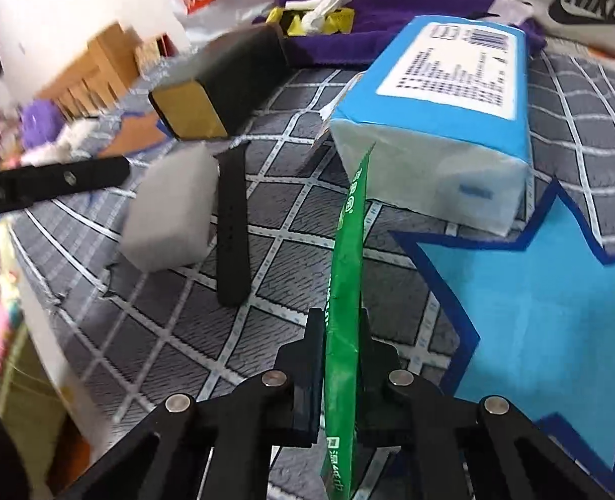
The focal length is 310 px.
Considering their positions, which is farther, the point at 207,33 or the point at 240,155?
the point at 207,33

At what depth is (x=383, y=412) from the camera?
2.72 inches

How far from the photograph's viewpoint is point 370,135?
12.5 cm

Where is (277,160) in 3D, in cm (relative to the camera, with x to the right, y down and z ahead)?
(-2.1, -6.1, 20.8)

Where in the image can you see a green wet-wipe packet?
[346,249]

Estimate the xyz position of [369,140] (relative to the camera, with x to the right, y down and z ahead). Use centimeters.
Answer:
(2.6, -4.8, 12.7)

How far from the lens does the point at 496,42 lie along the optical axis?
132mm

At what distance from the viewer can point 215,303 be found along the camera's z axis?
0.525ft

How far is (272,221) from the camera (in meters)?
0.177

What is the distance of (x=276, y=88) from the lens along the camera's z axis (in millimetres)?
269

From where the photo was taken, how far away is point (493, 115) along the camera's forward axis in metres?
0.102

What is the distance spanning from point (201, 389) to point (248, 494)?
0.104 metres

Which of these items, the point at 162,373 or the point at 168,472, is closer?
the point at 168,472

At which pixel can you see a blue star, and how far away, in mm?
[547, 314], 103 mm

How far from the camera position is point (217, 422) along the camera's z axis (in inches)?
2.57

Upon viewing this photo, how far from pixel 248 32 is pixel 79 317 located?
28.5 cm

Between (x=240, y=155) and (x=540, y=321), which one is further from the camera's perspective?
(x=240, y=155)

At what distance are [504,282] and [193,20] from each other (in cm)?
60.1

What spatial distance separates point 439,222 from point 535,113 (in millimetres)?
133

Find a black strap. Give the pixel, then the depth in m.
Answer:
[233,224], 0.186 m
